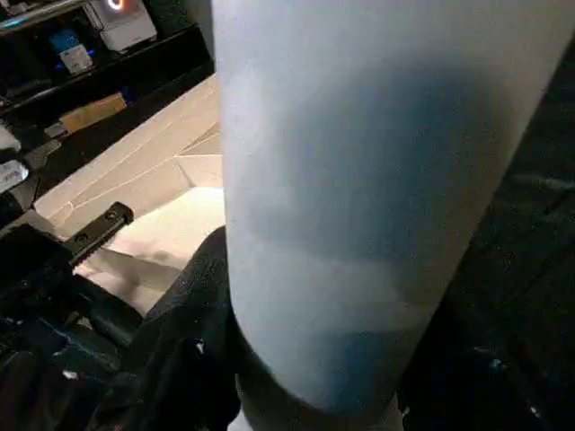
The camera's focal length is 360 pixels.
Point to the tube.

[359, 180]

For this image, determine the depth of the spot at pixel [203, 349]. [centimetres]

6.2 centimeters

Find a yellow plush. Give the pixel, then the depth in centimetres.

The camera can't see the yellow plush from here.

